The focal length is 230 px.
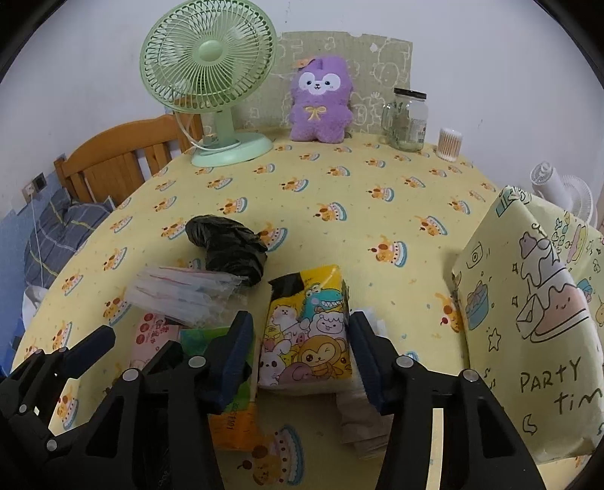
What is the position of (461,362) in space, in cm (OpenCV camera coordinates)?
(11.3, 7.3, 12.2)

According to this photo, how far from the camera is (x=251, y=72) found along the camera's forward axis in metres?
0.28

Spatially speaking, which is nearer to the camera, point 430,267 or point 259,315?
point 259,315

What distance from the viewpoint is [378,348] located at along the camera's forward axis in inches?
3.31

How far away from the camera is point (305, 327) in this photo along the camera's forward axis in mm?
121

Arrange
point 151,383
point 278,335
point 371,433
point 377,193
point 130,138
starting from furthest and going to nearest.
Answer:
point 130,138, point 377,193, point 278,335, point 371,433, point 151,383

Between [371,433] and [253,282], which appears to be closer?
[371,433]

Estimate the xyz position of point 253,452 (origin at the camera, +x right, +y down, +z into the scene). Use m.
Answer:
(-0.025, 0.107, 0.093)

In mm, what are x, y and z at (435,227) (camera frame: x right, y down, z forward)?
(153, -35, 229)

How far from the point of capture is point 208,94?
267 millimetres

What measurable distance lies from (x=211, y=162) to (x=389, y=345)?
0.41m

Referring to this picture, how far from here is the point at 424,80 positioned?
38.1 centimetres

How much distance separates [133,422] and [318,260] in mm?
177

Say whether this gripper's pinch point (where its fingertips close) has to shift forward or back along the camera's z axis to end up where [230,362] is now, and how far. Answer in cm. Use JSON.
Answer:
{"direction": "back", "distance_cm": 5.3}

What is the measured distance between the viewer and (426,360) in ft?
0.42

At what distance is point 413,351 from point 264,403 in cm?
10.1

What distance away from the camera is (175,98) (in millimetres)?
253

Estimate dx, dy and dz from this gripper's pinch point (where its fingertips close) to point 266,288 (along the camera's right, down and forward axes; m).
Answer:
(-0.027, -0.013, 0.049)

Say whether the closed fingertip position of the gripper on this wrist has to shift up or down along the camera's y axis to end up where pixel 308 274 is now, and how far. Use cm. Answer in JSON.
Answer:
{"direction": "up", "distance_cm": 2.7}

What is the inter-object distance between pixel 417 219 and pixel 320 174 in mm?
154

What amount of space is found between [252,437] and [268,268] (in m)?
0.13

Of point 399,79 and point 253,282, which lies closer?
point 253,282

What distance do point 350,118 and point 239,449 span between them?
53.6 centimetres

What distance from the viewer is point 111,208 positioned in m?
0.69

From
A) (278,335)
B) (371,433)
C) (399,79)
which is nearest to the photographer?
(371,433)

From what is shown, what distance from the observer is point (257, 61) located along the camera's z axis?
0.27m

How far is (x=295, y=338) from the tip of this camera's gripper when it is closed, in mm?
13
